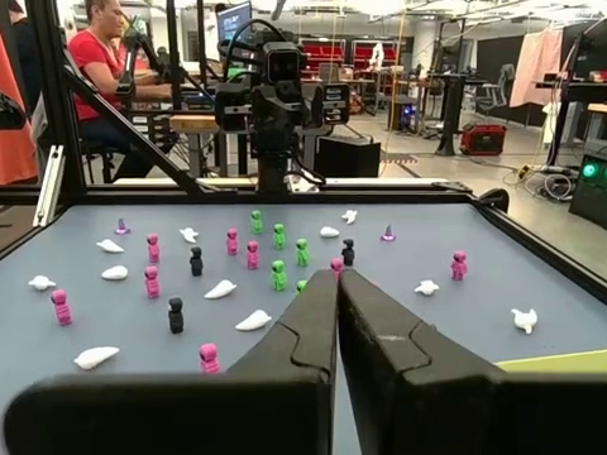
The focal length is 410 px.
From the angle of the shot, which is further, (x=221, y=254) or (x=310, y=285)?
(x=221, y=254)

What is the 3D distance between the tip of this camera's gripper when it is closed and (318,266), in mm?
416

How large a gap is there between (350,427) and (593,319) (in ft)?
0.99

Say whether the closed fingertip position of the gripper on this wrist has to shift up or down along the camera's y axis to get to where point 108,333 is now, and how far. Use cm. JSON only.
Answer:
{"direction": "down", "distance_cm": 8.1}

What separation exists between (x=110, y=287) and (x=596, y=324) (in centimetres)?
51.6

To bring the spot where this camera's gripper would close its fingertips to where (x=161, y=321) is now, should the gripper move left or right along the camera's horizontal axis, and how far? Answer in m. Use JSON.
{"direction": "left", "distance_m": 0.148}

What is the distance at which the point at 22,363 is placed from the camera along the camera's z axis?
0.34 meters

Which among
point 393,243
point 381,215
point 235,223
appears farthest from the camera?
point 381,215

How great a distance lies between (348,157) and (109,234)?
259.6 centimetres

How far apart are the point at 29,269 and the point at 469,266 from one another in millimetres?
552

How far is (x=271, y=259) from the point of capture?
1.762ft

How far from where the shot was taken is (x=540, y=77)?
450.2 centimetres

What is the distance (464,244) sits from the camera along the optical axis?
23.70 inches

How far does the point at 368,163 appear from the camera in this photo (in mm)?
3094

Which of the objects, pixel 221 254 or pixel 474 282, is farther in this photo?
pixel 221 254

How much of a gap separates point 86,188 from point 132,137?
0.472 feet

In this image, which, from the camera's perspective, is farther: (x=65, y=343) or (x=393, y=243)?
(x=393, y=243)

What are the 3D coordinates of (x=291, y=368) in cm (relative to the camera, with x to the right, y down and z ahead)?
(-0.2, 2.0, 5.9)

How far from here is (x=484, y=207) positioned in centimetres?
72.6

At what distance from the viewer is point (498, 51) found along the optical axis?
4.83 m

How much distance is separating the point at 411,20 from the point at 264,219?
5.02 metres

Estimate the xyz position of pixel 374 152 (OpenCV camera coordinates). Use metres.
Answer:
(0.528, -0.559, 3.076)

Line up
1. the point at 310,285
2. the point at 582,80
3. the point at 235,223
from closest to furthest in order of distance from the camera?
the point at 310,285 < the point at 235,223 < the point at 582,80

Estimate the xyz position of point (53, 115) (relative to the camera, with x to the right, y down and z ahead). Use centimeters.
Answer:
(-41.4, -18.6, 66.8)

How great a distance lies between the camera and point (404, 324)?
0.07 meters

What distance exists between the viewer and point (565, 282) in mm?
497

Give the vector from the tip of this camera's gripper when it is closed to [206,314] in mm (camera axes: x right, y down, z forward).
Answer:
(-106, 70, 307)
